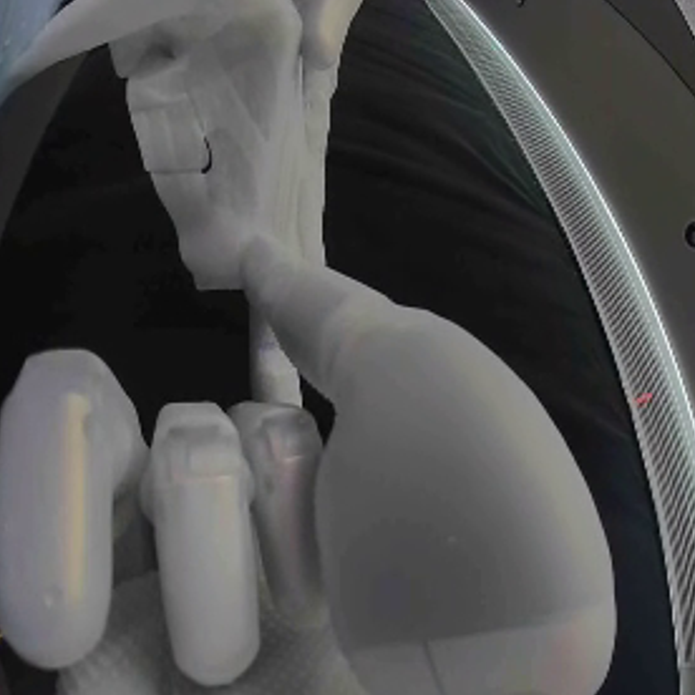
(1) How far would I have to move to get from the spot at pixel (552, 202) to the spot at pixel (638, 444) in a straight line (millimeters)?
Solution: ~851 millimeters.
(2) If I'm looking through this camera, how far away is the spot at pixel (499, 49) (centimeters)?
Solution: ~149 centimeters.
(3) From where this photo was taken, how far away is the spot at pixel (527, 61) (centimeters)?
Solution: ~136 centimeters.
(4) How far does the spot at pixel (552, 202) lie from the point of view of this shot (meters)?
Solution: ~1.26 meters.
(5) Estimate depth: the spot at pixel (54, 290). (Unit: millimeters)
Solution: ~486 millimeters.
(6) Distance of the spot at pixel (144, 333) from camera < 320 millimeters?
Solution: No.
